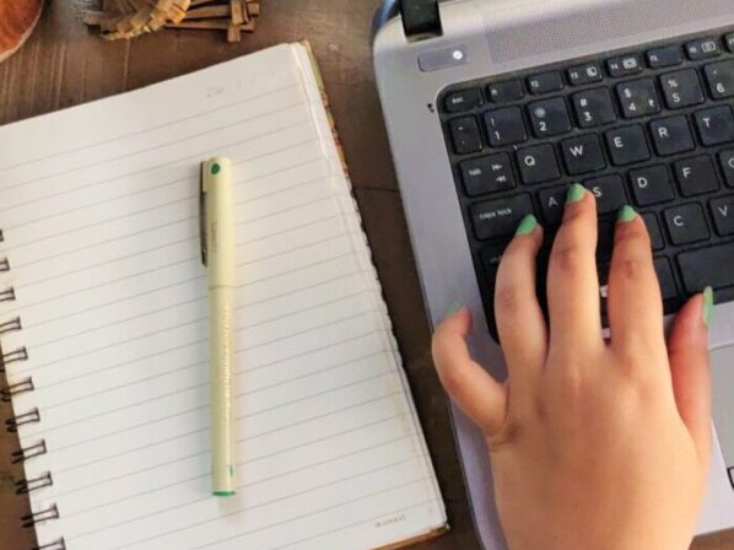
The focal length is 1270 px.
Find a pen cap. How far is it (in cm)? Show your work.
Location: (219, 220)
Edge pixels: (215, 158), (221, 285)
Span in pixels = √((221 − 215)² + (285 − 158)²) = 127 px
Real span ≈ 5.4 cm
Depth = focal length × real span ÷ span in pixels = 1270 × 5.4 ÷ 127 = 54.0 cm
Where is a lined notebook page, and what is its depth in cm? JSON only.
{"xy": [154, 341], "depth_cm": 53.1}
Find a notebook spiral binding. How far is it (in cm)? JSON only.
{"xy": [17, 384], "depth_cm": 52.8}
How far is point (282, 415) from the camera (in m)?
0.517
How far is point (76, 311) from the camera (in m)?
0.536
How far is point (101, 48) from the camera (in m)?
0.584
